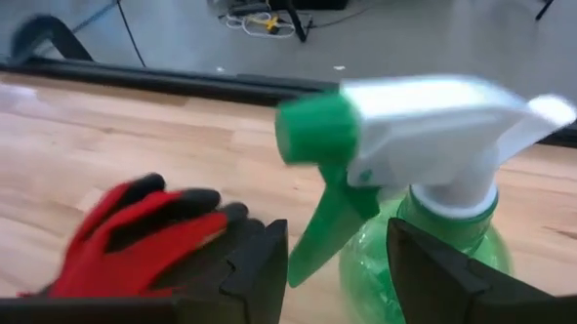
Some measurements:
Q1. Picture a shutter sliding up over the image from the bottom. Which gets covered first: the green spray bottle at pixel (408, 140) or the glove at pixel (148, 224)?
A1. the glove

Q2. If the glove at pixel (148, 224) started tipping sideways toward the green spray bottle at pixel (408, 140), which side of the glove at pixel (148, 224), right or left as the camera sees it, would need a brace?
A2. right

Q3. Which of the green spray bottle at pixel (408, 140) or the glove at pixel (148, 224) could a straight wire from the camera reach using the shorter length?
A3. the green spray bottle

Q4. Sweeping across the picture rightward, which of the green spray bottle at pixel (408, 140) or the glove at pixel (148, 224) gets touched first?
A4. the glove

